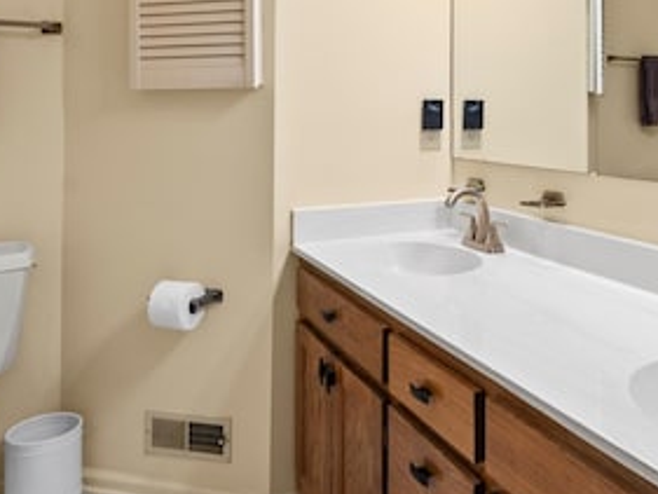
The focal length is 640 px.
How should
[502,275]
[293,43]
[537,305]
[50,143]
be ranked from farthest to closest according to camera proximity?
[50,143]
[293,43]
[502,275]
[537,305]

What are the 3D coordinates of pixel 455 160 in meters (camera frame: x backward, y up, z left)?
(-2.06, 0.29, -0.42)

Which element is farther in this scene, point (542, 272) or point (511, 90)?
point (511, 90)

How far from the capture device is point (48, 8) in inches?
81.8

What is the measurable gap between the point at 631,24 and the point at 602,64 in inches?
5.0

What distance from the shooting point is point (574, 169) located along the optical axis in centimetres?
157

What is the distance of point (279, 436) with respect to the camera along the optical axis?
2.01 m

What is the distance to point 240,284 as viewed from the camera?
6.42ft

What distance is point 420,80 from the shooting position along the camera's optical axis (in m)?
1.97

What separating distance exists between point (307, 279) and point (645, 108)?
3.24ft

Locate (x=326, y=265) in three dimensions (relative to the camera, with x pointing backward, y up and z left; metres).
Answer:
(-1.64, -0.04, -0.01)

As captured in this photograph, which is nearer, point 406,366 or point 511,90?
point 406,366

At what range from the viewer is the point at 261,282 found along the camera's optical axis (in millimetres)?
1927

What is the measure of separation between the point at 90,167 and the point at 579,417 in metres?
1.73

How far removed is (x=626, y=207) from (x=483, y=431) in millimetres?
702

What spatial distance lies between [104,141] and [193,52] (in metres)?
0.43

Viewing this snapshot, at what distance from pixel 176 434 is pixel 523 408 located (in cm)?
143

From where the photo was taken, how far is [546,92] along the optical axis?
5.52 ft

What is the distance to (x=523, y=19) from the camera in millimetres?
1736

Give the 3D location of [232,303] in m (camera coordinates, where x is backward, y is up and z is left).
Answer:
(-1.98, -0.15, 0.26)

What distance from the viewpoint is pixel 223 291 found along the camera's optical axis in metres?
1.98

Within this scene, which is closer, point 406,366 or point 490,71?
point 406,366

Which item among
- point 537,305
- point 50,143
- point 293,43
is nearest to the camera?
point 537,305
